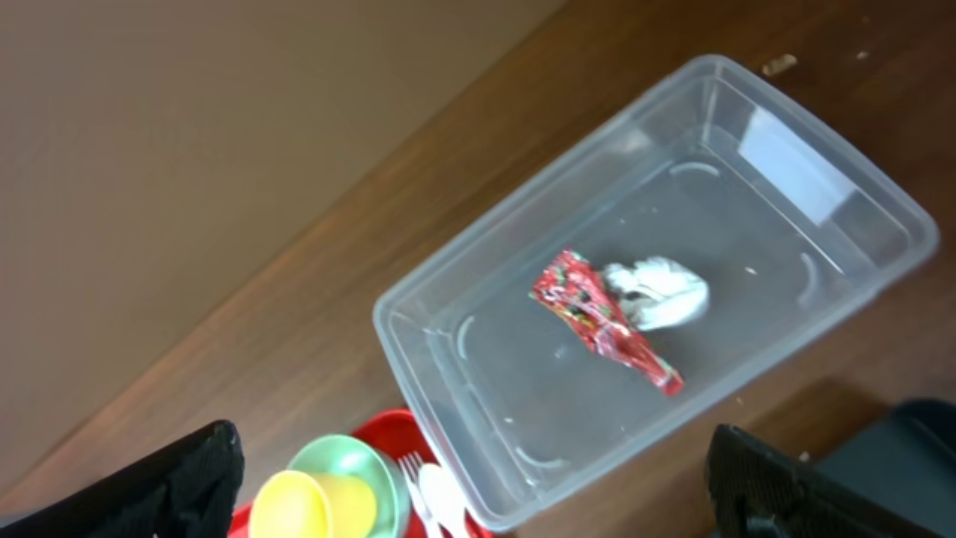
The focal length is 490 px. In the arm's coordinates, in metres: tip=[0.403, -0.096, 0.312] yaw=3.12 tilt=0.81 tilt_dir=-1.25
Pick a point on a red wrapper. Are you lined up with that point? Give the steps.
Red wrapper: at (569, 290)
Where the gripper would land if lowered vertically: (609, 433)
Error right in the picture: about -0.020 m
Error up in the picture: about 0.110 m
Picture right, in the arm's axes = (cos(yaw), sin(yaw)) = (cos(3.12), sin(3.12)) = (-1.000, 0.022)
Picture up, in the arm's axes = (-sin(yaw), cos(yaw)) = (-0.022, -1.000)
Move = error right * picture right + error up * picture up = -0.020 * (-1.000, 0.022) + 0.110 * (-0.022, -1.000) = (0.018, -0.110) m
Goal = tip + move = (0.403, -0.096) + (0.018, -0.110) = (0.421, -0.206) m
Length of the move = sqrt(0.018^2 + (-0.110)^2) = 0.111 m
Lined up (within 0.02 m)? 0.111 >= 0.02, so no
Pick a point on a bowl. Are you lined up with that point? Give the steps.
Bowl: at (336, 455)
Where the gripper would land if lowered vertically: (609, 433)
Error right in the picture: about -0.223 m
Error up in the picture: about -0.019 m
Picture right, in the arm's axes = (cos(yaw), sin(yaw)) = (cos(3.12), sin(3.12)) = (-1.000, 0.022)
Picture up, in the arm's axes = (-sin(yaw), cos(yaw)) = (-0.022, -1.000)
Move = error right * picture right + error up * picture up = -0.223 * (-1.000, 0.022) + (-0.019) * (-0.022, -1.000) = (0.223, 0.014) m
Goal = tip + move = (0.403, -0.096) + (0.223, 0.014) = (0.626, -0.082) m
Length of the move = sqrt(0.223^2 + 0.014^2) = 0.223 m
Lined up (within 0.02 m)? 0.223 >= 0.02, so no
